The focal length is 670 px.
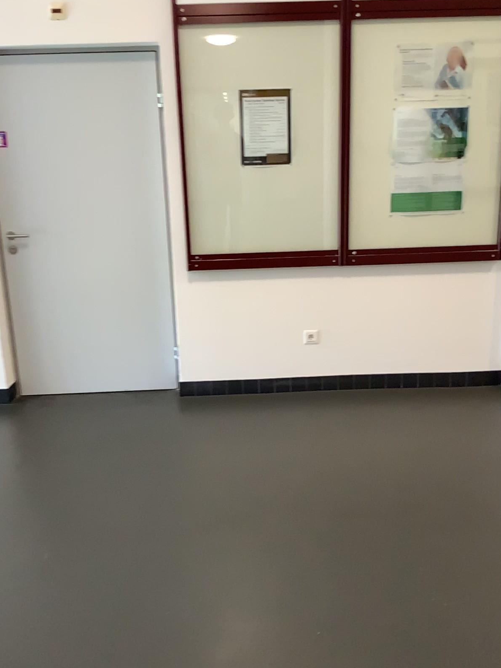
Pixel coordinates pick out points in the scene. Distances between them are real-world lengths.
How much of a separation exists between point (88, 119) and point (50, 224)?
0.65 meters

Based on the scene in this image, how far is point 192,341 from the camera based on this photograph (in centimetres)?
406

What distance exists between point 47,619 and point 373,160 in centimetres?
278

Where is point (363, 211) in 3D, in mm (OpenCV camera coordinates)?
(653, -708, 3837)

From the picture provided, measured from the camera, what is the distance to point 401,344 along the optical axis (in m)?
4.10

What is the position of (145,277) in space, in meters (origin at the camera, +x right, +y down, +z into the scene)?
(-0.63, -0.34, 4.04)

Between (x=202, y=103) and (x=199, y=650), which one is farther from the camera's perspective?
(x=202, y=103)

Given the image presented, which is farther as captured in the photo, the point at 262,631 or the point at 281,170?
the point at 281,170

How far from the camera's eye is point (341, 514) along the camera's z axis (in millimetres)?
2828

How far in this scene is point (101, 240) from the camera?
13.0ft

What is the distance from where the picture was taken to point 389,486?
3.04m

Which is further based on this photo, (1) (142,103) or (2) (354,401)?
(2) (354,401)

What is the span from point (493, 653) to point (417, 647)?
0.22 metres

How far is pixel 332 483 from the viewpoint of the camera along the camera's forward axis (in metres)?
3.09

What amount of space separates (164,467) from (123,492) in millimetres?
278

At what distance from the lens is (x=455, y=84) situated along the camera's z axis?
3616 millimetres

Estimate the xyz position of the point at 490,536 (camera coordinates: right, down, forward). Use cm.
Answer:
(93, 79, 264)

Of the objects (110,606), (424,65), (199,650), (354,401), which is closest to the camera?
(199,650)

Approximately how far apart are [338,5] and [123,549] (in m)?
2.87

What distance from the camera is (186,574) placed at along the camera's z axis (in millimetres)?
2485

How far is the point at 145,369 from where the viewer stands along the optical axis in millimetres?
4226

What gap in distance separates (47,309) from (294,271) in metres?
1.52

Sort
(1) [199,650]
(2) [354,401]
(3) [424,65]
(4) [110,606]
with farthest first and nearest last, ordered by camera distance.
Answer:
(2) [354,401] > (3) [424,65] > (4) [110,606] > (1) [199,650]
